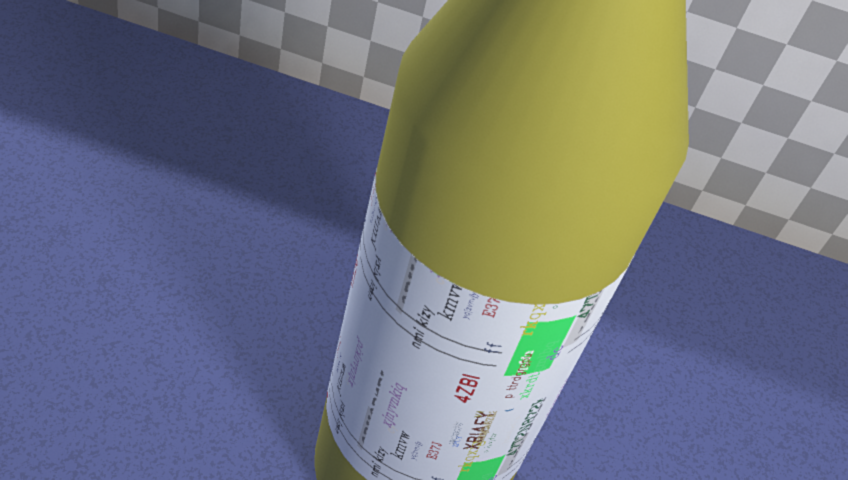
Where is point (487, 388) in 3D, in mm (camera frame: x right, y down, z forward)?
(18, 42, 270)

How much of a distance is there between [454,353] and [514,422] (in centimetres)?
4.3

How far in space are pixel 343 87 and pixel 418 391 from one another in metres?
0.312

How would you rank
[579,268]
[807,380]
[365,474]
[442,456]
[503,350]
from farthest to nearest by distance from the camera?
[807,380]
[365,474]
[442,456]
[503,350]
[579,268]

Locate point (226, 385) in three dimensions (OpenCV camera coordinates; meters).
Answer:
(-0.080, 0.059, 0.383)

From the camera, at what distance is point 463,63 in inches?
8.45

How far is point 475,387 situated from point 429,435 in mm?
30

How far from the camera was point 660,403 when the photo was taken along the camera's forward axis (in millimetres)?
420

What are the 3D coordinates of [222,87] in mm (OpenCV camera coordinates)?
(-107, -81, 505)

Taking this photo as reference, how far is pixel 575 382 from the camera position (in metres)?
0.419

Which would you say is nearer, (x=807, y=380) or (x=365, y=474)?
(x=365, y=474)

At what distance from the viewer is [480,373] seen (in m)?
0.264

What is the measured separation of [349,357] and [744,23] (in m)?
0.281

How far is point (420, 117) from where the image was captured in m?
0.224

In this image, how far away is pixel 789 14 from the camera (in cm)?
45.4

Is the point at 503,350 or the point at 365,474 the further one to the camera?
the point at 365,474

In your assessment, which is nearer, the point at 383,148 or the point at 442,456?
the point at 383,148

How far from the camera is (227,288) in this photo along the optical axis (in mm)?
416

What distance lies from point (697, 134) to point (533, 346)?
29.4cm

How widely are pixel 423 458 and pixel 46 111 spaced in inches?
11.10

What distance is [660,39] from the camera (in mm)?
206

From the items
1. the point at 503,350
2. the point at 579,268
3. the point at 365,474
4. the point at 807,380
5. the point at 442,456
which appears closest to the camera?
the point at 579,268

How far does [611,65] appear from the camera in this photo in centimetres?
20.4
